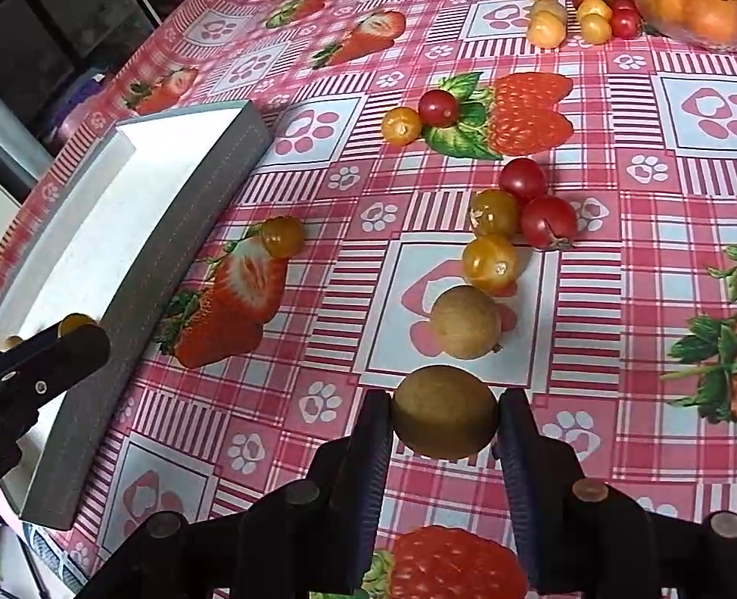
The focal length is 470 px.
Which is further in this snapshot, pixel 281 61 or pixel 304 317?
pixel 281 61

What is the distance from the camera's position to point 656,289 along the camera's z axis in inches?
5.89

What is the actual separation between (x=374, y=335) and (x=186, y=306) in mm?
121

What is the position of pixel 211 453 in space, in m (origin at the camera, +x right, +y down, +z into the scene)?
(-0.072, 0.068, 0.194)

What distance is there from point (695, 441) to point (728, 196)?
0.360 ft

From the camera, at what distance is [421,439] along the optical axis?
10.9cm

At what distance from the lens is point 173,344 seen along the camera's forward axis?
0.24 m

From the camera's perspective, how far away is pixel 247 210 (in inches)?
10.61

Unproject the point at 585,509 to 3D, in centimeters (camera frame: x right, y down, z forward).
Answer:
(3.5, 3.6, 6.6)

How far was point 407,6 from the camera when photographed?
13.78 inches

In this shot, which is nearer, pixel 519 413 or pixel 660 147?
pixel 519 413

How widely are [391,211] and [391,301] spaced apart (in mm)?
51

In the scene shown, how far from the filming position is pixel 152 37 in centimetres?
44.5

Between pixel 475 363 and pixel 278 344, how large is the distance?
9.1 cm

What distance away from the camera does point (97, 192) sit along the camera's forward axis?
383 millimetres

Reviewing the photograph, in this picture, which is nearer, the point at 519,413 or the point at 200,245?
the point at 519,413

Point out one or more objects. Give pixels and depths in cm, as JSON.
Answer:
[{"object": "lone yellow tomato", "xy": [284, 236], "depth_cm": 22.1}, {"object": "brownish round fruit", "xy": [446, 410], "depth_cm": 10.6}]

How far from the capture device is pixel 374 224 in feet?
0.73
